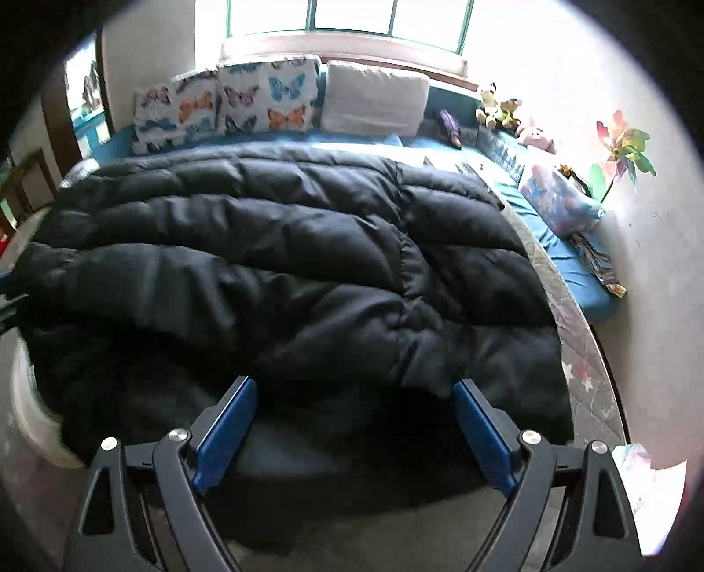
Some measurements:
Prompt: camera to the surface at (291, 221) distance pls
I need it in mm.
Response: The depth is 126 mm.

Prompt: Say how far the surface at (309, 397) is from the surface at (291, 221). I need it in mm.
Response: It's about 82 mm.

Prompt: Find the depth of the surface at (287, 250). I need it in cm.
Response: I'd say 12 cm.

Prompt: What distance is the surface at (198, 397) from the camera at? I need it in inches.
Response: Close to 4 in.

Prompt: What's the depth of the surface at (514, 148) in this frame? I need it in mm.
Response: I'd estimate 1174 mm.

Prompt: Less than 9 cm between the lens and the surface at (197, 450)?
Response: yes

